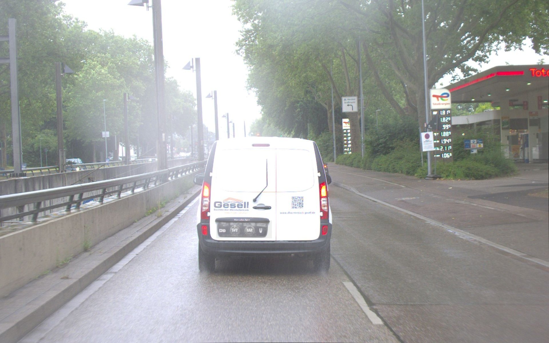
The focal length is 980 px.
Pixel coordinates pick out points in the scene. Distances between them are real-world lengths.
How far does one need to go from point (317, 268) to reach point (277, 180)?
124cm

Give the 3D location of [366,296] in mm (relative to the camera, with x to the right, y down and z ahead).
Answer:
(1088, 1476, 11352)

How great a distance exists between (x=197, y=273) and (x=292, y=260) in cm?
116

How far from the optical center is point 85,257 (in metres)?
13.7

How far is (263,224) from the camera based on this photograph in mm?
11942

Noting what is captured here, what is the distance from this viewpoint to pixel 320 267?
477 inches

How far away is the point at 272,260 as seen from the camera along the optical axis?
469 inches

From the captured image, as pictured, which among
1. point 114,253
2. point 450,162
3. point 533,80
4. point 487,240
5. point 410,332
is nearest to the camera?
point 410,332

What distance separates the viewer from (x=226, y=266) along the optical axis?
39.9ft

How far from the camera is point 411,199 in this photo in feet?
104

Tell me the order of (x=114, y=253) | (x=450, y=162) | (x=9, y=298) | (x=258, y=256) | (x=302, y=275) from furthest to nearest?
(x=450, y=162) → (x=114, y=253) → (x=302, y=275) → (x=258, y=256) → (x=9, y=298)

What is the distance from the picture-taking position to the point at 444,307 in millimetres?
10468

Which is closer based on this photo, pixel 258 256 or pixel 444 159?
pixel 258 256

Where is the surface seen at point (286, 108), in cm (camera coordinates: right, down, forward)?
(17, -72, 1197)

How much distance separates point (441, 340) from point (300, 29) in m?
55.6

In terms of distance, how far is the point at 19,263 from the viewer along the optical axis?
9.96m

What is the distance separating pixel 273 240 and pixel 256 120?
147cm

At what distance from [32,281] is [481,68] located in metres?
44.4

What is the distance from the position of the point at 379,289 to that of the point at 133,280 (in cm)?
311

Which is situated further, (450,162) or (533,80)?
(533,80)

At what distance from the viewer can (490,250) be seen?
16.4m

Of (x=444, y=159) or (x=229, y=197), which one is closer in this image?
(x=229, y=197)

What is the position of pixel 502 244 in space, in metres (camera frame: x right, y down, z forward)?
(4.05, 1.34, 17.28)
